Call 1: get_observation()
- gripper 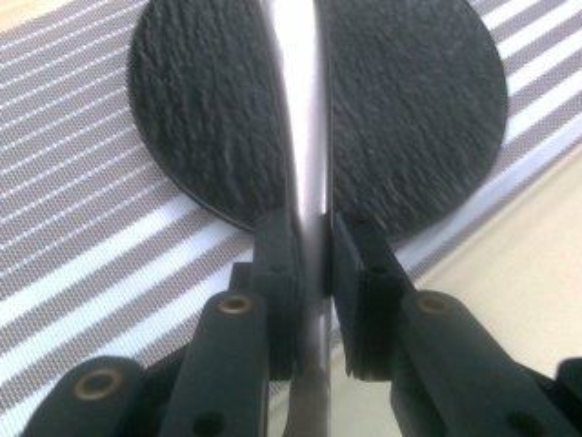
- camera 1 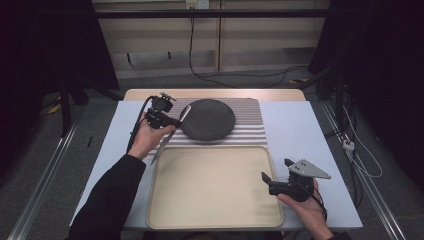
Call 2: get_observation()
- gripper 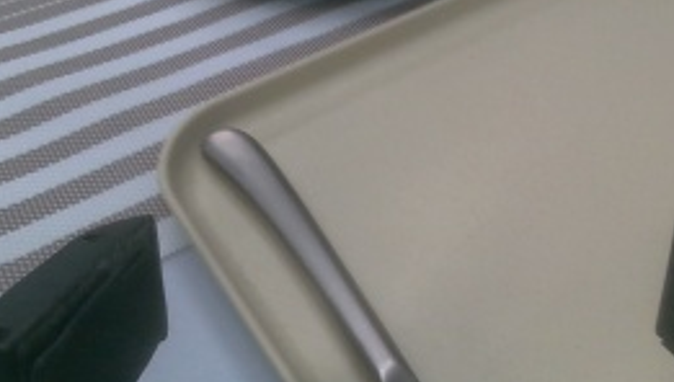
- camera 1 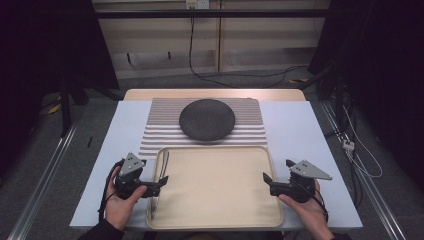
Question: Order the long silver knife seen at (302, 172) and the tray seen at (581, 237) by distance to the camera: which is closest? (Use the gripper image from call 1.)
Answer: That would be the long silver knife.

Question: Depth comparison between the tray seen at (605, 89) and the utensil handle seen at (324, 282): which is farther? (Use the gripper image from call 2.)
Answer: The tray is the more distant one.

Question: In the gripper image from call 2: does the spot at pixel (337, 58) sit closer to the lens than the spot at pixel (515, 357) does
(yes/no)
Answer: no

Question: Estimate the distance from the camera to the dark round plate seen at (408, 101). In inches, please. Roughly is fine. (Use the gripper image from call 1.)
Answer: Maybe 9 in.

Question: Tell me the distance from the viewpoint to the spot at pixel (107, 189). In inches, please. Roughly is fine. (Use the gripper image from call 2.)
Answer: Looks like 8 in.

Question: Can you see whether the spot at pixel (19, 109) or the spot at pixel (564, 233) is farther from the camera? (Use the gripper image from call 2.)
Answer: The spot at pixel (19, 109) sits farther back.

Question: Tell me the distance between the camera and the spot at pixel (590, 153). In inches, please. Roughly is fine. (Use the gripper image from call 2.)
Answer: Roughly 8 in.

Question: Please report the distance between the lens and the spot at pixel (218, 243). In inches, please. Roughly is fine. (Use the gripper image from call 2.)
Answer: Roughly 7 in.

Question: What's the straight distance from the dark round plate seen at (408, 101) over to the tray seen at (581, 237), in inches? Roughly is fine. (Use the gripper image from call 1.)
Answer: That's roughly 5 in.

